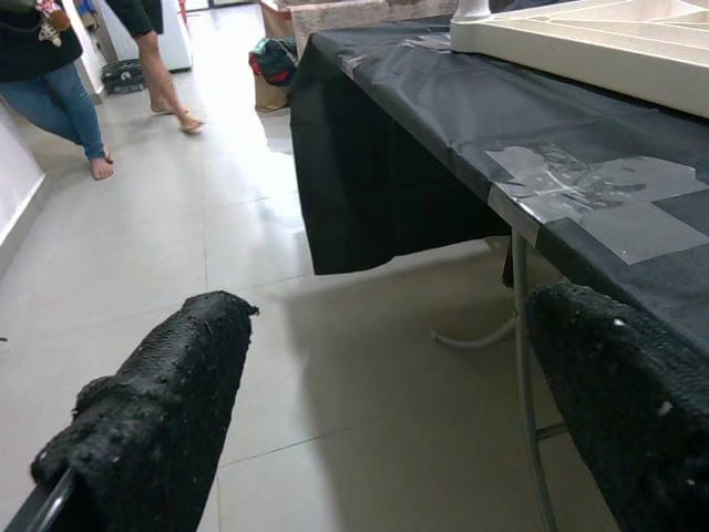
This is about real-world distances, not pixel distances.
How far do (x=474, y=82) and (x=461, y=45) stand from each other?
0.131 m

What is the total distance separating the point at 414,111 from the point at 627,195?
217mm

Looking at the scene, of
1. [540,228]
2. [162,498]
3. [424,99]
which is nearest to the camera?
[162,498]

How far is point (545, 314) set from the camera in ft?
0.309

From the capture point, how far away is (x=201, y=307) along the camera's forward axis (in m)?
0.085

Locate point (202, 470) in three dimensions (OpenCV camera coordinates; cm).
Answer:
(-2.6, 3.3, 7.3)

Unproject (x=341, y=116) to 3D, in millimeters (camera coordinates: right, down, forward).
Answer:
(-37, -283, 840)

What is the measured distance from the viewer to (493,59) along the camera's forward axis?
0.562 m

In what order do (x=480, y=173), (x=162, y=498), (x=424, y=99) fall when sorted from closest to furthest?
1. (x=162, y=498)
2. (x=480, y=173)
3. (x=424, y=99)

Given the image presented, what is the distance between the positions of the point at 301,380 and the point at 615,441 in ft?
3.155

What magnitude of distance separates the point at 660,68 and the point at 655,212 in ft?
0.646

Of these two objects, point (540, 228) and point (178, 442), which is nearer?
point (178, 442)

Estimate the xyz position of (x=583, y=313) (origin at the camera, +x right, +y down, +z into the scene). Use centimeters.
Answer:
(4.0, 0.8, 8.2)

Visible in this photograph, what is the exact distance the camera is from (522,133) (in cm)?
36.8

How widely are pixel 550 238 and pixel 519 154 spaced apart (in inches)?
4.15

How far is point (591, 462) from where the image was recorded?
0.260ft

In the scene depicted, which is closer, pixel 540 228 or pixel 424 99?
pixel 540 228

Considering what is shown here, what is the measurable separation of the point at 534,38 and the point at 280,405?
0.794 metres

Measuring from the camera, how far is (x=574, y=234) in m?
0.250

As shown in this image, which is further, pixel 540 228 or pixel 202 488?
pixel 540 228

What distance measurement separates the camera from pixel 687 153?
1.051ft

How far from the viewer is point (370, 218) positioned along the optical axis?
0.989 m

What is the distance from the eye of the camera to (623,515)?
70 mm
